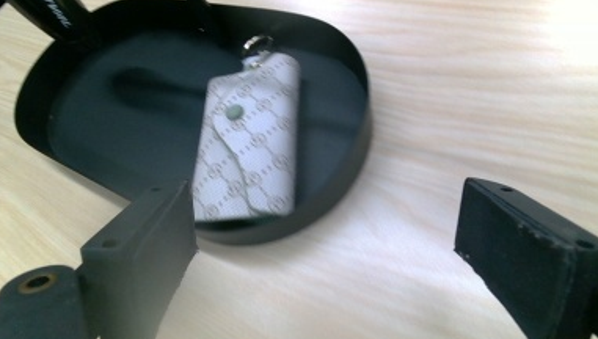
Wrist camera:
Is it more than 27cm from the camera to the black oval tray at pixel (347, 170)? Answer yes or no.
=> No.
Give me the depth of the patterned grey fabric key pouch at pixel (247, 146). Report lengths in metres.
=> 0.186m.
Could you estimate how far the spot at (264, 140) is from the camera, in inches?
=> 7.3in.
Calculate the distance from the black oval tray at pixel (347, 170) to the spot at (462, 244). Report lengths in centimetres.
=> 8.4cm.
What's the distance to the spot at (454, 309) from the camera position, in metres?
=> 0.151m.
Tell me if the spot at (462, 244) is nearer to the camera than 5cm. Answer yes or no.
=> No.
